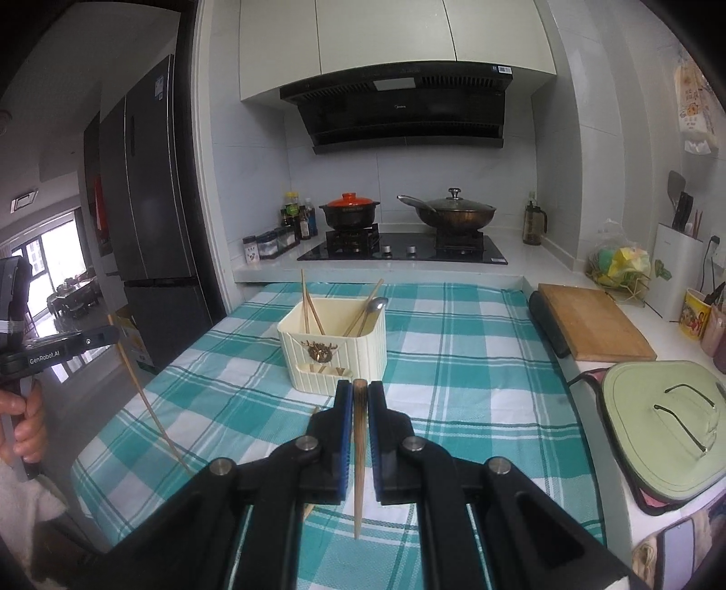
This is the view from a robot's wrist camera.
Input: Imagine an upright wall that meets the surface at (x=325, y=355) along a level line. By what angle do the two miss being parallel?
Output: approximately 0°
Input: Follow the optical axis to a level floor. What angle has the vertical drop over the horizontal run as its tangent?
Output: approximately 24°
